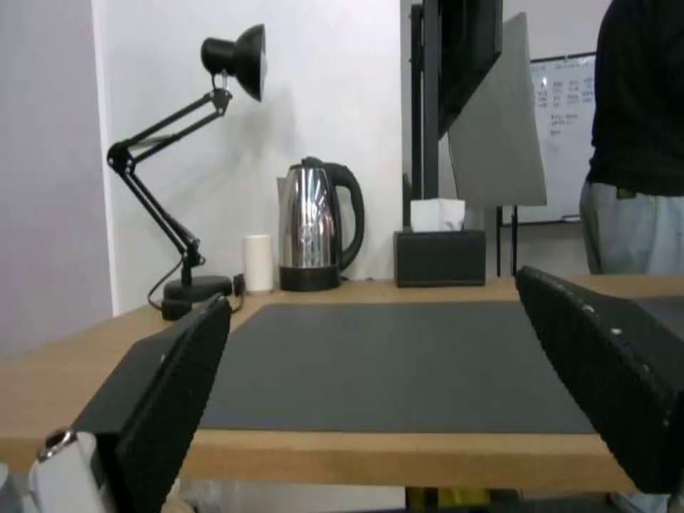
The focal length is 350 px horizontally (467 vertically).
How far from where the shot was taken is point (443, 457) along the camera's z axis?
0.229 m

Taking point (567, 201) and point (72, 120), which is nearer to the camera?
point (72, 120)

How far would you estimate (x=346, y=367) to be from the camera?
1.192ft

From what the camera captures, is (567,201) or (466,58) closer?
(466,58)

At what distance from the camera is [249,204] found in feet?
3.069

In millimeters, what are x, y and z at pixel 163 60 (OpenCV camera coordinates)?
(-479, -404, 931)

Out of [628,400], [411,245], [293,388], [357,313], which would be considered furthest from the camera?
[411,245]

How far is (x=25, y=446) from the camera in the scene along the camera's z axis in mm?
260

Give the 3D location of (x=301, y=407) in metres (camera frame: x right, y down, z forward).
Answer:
(-0.033, 0.092, 0.289)

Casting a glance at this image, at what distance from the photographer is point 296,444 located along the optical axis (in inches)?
9.55

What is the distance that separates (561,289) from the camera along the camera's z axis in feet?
0.323

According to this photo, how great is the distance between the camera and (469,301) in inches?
24.69

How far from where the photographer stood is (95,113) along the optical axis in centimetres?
94.2

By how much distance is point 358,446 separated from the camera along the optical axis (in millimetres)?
235

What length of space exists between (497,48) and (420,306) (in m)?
0.495

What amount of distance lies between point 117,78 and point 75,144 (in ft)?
0.575

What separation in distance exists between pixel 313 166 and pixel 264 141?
20.2cm

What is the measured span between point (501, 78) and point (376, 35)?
96.3 centimetres

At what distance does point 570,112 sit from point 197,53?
2463 mm

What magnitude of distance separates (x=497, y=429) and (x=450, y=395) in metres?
0.054

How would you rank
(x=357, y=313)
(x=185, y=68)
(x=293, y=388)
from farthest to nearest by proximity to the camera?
(x=185, y=68), (x=357, y=313), (x=293, y=388)

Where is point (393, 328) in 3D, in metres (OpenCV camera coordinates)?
(0.074, 0.073, 0.491)

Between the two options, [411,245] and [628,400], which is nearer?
[628,400]
